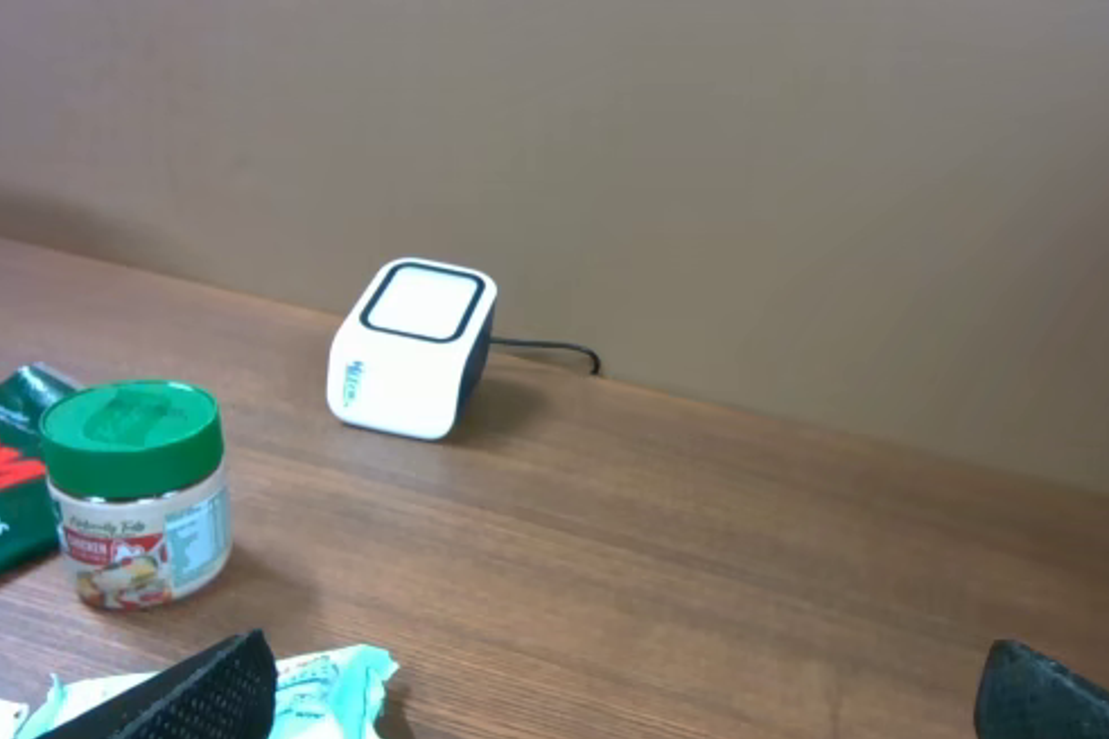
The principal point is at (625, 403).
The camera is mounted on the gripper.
pos of the white scanner relative to cam, x right, y down, z forward, in cm
(-14.0, -4.4, 48.8)
